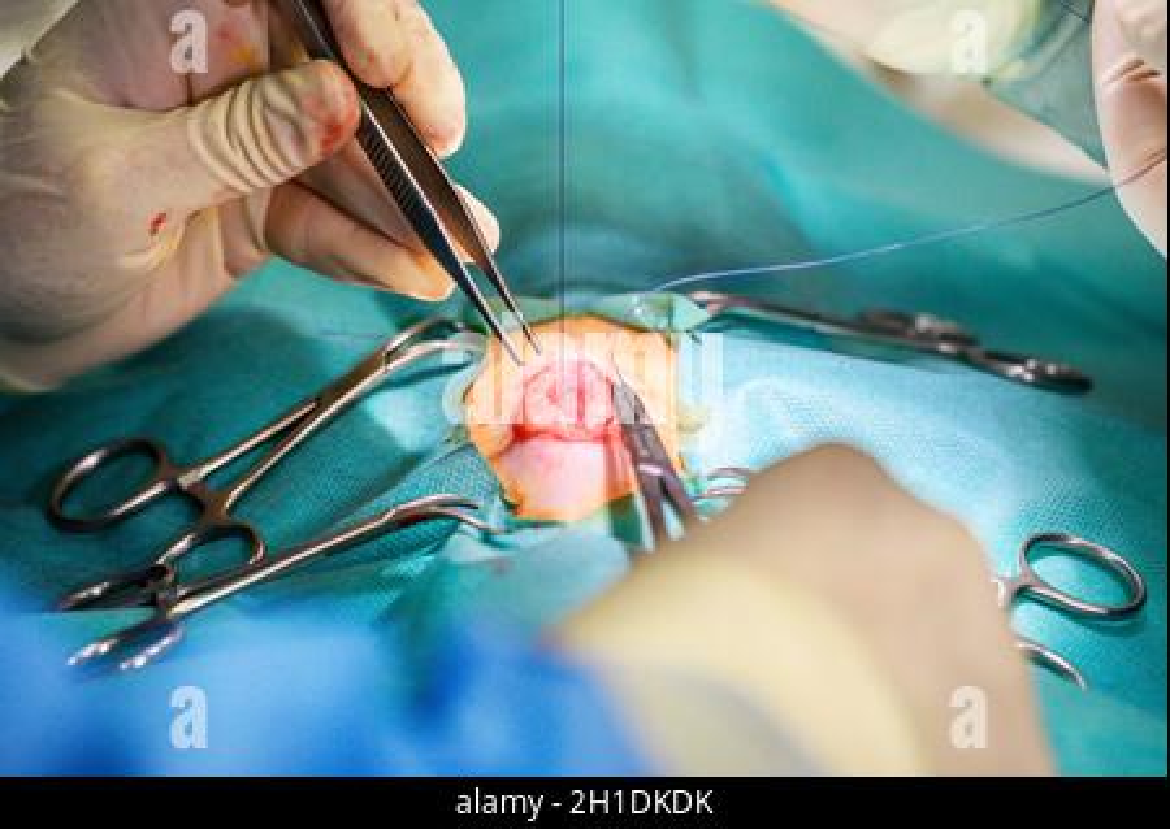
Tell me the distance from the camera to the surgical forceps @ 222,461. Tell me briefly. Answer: Roughly 512 mm from the viewpoint.
